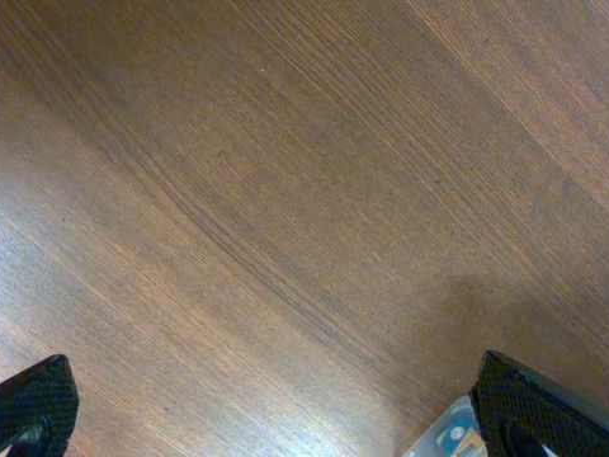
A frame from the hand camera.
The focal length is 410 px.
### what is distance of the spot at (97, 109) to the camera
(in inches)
That's 13.7 inches.

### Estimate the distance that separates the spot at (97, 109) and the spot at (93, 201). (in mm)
Roughly 80 millimetres in a straight line.

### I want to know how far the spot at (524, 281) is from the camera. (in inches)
It's about 16.1 inches away.

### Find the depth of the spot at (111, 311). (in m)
About 0.367 metres.

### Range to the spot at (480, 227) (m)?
Its depth is about 0.399 metres.

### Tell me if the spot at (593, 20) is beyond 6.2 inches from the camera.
Yes.

